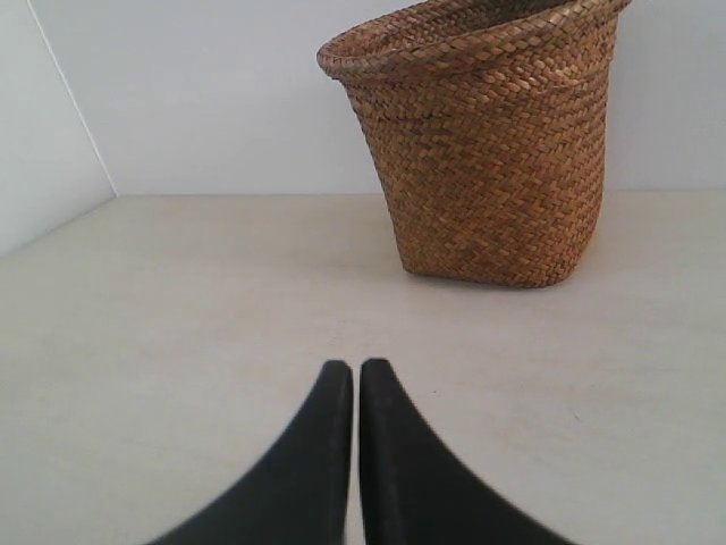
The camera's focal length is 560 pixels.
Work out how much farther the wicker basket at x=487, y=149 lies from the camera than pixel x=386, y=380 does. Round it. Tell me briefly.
Approximately 13 in.
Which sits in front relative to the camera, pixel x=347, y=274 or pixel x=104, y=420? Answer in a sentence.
Pixel x=104, y=420 is closest.
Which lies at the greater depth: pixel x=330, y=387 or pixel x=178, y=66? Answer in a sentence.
Pixel x=178, y=66 sits farther back.
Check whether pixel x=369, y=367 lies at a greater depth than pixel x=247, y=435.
no
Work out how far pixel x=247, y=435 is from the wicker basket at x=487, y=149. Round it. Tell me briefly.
11 in
